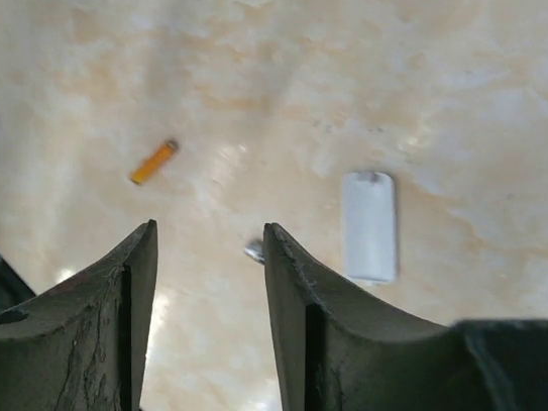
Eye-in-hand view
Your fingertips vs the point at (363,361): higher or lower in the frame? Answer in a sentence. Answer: In the frame, the fingertips appear higher than the point at (363,361).
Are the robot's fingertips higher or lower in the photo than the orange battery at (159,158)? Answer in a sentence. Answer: The robot's fingertips are lower in the photo.
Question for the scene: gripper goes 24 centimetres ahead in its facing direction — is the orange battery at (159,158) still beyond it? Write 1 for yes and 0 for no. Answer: 0
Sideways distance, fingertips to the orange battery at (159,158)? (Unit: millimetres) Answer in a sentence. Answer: To be in line with the orange battery at (159,158), the fingertips should slide 38 millimetres left.
